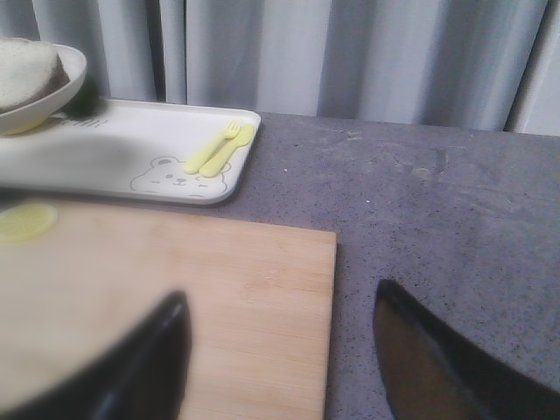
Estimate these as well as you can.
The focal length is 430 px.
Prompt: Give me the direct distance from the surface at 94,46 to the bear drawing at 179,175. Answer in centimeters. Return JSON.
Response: {"answer_cm": 38.6}

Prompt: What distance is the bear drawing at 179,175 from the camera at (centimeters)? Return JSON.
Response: {"answer_cm": 53.1}

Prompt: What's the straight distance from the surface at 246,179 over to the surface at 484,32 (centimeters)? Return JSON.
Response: {"answer_cm": 42.7}

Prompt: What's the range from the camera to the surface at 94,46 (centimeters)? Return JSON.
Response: {"answer_cm": 76.1}

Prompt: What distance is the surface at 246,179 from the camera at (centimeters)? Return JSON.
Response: {"answer_cm": 53.6}

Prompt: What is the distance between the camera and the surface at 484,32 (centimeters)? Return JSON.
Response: {"answer_cm": 64.7}

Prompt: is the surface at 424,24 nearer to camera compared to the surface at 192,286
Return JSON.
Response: {"answer": false}

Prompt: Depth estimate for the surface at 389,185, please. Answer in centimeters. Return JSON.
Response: {"answer_cm": 53.2}

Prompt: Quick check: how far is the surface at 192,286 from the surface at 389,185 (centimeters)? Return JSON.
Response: {"answer_cm": 28.8}

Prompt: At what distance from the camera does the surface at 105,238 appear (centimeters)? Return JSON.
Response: {"answer_cm": 40.3}

